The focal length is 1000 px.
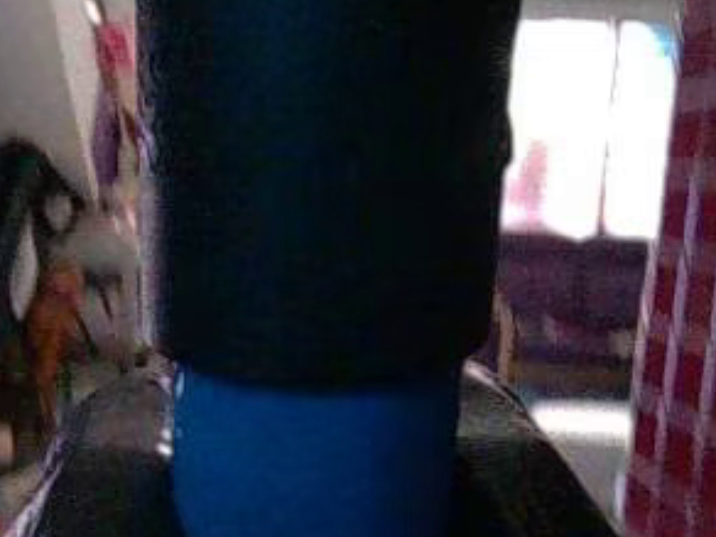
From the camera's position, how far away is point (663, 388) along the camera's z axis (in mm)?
722

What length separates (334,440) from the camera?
6.0cm

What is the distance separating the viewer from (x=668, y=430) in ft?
2.320

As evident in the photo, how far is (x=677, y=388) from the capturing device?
703 mm

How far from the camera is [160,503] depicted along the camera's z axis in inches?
2.55

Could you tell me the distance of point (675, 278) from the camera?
0.722 metres

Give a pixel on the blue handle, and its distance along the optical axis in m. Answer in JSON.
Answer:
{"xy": [315, 521], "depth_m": 0.061}

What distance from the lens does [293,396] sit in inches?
2.34
